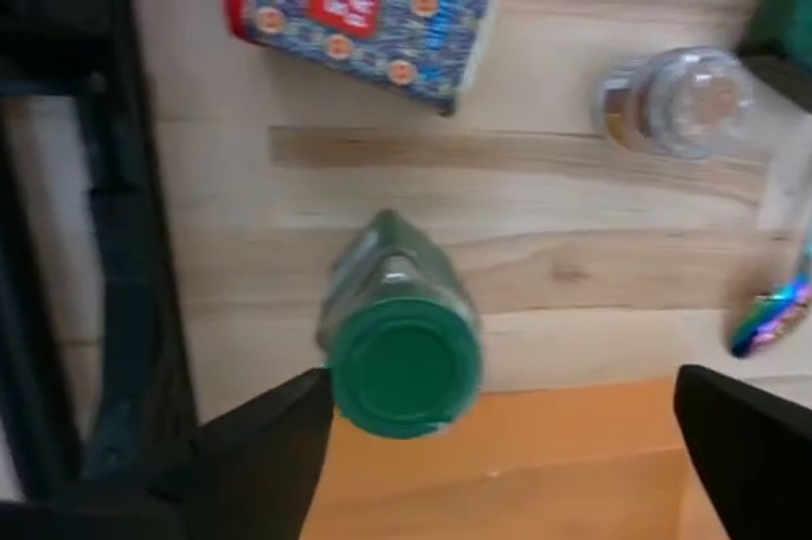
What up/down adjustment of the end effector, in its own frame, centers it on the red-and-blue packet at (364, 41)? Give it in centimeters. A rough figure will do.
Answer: You'd move 8 centimeters up.
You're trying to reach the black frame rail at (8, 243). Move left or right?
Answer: For the black frame rail at (8, 243), it's left.
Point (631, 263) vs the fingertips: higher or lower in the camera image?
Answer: In the camera image, point (631, 263) appears higher than the fingertips.
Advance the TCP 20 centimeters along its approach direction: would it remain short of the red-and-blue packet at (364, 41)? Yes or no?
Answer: No
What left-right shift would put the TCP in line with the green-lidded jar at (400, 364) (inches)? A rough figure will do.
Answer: 1 inch left, approximately.
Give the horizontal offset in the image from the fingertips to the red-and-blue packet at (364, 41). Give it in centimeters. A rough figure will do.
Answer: About 4 centimeters left, I think.
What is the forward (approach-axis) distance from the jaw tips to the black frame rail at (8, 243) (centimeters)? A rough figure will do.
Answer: 10 centimeters in the pointing direction.
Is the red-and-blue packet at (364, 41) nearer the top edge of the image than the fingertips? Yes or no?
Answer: Yes.
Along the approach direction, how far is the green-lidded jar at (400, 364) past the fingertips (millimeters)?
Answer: I'd say 29 millimeters.
